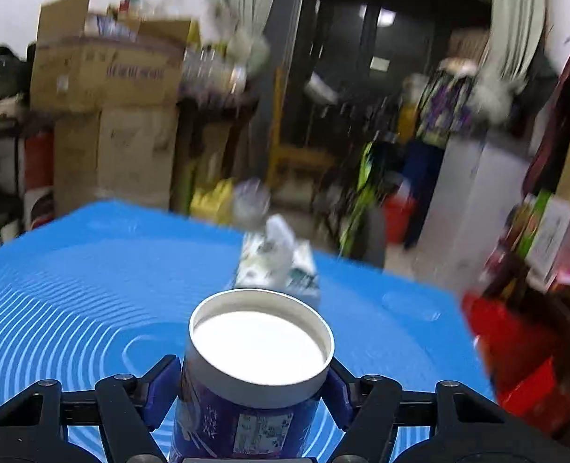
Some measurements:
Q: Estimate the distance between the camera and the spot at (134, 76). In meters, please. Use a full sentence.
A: From where the picture was taken, the spot at (134, 76) is about 0.94 m away.
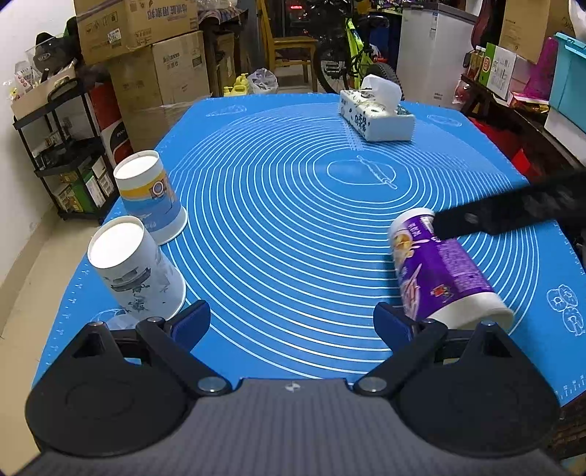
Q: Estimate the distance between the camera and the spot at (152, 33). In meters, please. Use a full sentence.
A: From where the picture was taken, the spot at (152, 33) is about 0.63 m away.
